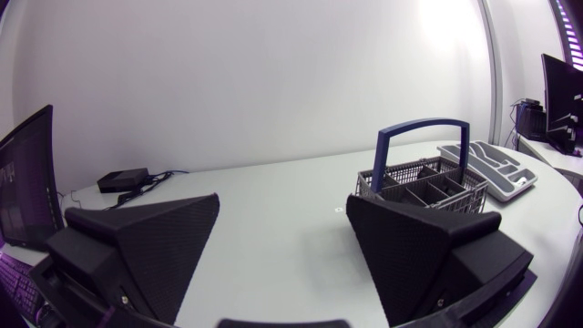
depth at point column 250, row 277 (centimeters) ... 28.4
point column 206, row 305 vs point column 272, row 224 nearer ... point column 206, row 305
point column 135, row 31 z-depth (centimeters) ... 61.3
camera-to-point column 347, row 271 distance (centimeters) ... 27.1
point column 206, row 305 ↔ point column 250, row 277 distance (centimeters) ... 8.9
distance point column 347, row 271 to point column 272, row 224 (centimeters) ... 19.9
